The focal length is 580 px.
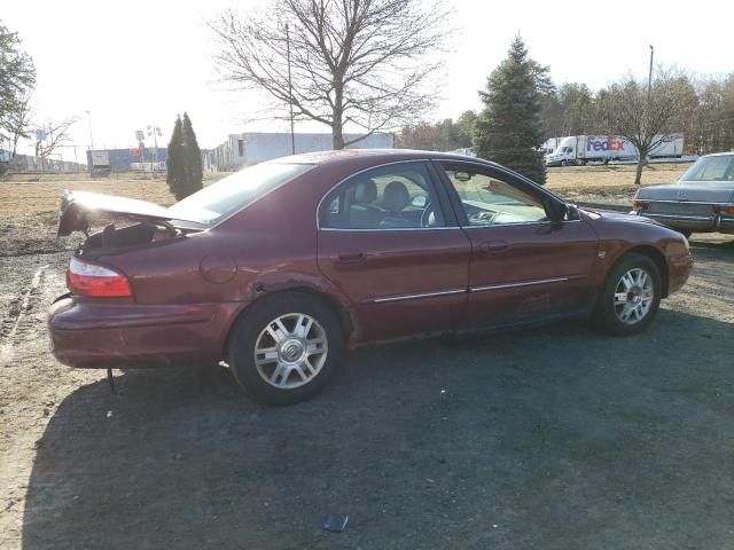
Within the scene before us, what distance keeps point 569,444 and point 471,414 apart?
59 cm

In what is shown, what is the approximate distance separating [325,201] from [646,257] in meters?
2.94

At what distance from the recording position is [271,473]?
291cm

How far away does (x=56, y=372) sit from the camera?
4234 mm

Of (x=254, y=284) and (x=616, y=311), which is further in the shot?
(x=616, y=311)

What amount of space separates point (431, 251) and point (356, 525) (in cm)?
195

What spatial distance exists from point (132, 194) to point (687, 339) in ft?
72.9

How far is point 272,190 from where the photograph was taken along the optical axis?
146 inches

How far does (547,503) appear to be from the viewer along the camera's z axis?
2.66 meters

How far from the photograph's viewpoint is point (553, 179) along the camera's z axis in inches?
1214

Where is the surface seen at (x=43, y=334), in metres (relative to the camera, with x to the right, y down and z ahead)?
(-2.85, 0.52, 5.11)

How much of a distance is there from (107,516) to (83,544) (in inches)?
7.7

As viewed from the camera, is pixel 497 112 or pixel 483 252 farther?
pixel 497 112

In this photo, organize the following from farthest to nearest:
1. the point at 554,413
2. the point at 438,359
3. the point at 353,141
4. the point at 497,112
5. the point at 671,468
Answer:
the point at 497,112 → the point at 353,141 → the point at 438,359 → the point at 554,413 → the point at 671,468

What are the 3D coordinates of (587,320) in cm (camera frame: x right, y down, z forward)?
(192, 39, 505)

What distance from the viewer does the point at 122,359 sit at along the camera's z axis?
10.8 ft

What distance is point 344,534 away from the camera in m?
2.45

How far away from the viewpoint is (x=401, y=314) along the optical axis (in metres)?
3.91

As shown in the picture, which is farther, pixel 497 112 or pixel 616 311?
pixel 497 112

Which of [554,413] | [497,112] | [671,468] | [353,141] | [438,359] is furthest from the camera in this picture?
[497,112]

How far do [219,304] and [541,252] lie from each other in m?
2.43

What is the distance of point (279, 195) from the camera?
144 inches

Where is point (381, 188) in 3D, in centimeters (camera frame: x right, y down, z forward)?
(10, -60, 402)
